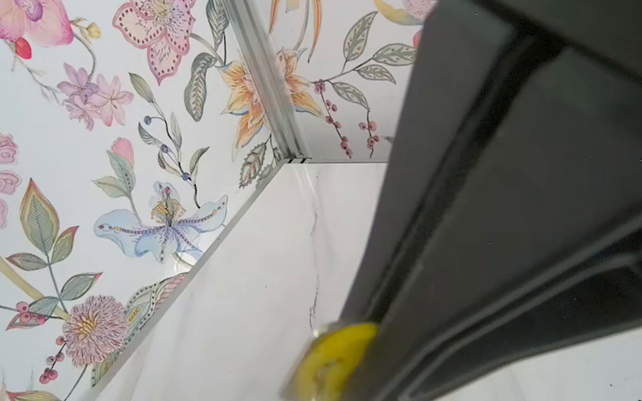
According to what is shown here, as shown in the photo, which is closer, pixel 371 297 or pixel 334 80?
pixel 371 297

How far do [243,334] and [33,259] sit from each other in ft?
0.88

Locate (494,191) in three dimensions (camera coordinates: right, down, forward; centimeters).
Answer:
(2.4, -0.1, 6.6)

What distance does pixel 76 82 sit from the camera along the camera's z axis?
0.57 meters

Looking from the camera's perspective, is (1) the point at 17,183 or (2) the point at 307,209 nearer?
(1) the point at 17,183

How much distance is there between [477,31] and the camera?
6.9 cm

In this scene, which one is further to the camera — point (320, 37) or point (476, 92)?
point (320, 37)

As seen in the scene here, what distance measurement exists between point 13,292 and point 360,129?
1.900 feet

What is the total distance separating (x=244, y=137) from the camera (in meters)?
0.83

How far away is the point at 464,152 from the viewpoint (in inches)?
2.84

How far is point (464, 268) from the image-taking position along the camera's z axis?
0.07 metres

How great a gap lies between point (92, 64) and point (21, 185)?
172mm

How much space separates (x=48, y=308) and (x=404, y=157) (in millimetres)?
595

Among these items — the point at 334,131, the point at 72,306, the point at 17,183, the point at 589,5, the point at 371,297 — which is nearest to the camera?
the point at 589,5

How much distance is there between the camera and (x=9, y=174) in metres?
0.50

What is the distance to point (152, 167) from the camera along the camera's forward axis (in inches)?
26.24

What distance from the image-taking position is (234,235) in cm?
71.0

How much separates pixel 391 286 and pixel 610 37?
1.94 inches

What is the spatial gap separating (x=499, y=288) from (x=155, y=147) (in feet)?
2.20

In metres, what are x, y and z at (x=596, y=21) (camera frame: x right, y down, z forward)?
(0.033, -0.020, 0.056)

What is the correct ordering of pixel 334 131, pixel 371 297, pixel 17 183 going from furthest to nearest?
pixel 334 131 → pixel 17 183 → pixel 371 297

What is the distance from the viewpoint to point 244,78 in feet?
2.67

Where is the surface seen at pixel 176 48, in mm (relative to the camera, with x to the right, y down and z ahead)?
(-223, -216, 688)
